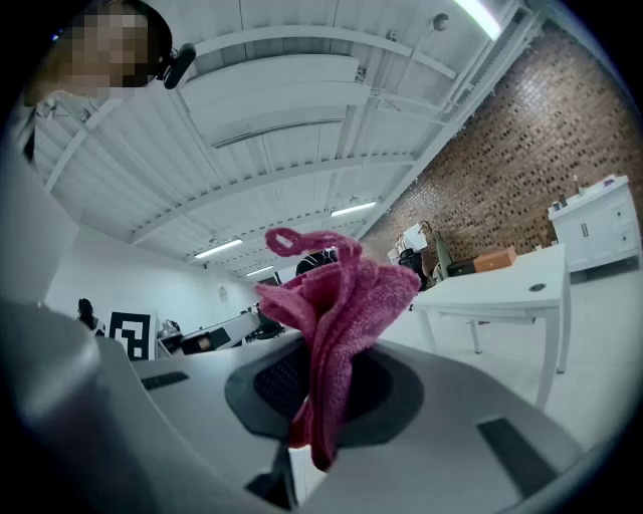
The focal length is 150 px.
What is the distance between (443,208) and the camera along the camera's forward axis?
2335 mm

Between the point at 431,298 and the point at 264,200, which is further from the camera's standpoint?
the point at 264,200

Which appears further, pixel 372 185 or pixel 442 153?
pixel 372 185

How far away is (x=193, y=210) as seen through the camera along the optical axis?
1858 mm

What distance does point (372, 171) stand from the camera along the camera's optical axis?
2802 millimetres

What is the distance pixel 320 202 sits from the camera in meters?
3.480

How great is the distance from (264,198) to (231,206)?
2.063 ft

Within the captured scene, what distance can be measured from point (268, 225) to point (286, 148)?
2187mm

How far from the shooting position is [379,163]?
2.380 meters

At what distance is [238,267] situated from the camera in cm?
539.9

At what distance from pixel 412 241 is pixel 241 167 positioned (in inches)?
131.80

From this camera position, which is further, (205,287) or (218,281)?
(218,281)

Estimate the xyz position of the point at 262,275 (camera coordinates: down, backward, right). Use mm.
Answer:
(830, -6419, -2823)

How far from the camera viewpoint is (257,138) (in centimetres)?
145.1

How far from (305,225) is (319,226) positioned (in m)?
0.626

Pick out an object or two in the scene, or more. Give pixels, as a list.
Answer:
- cloth [341,302]

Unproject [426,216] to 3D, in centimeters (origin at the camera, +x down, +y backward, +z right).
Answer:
(-86.6, -279.8, 213.5)

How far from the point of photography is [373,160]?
2.369m
